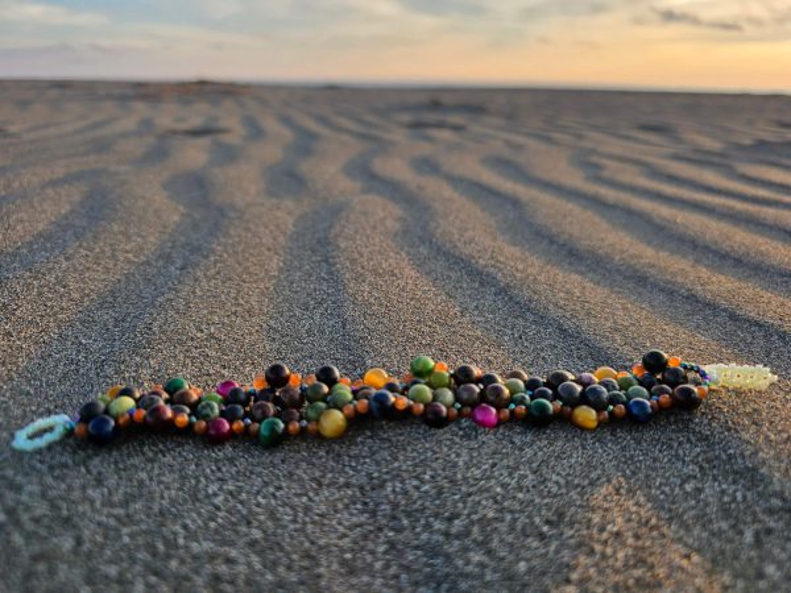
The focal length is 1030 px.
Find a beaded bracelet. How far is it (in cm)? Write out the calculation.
Position in the image: (397, 398)
Endpoints: (17, 435), (771, 377)
Size in pixels = √((771 - 17)² + (435 - 377)²) = 756 px
Physical size ≈ 19.0 cm
Distance = focal length · physical size / size in pixels = 1030 · 19.0 / 756 = 25.9 cm
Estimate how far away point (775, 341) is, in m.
0.302
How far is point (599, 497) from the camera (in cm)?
23.2
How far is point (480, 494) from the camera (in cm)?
23.4
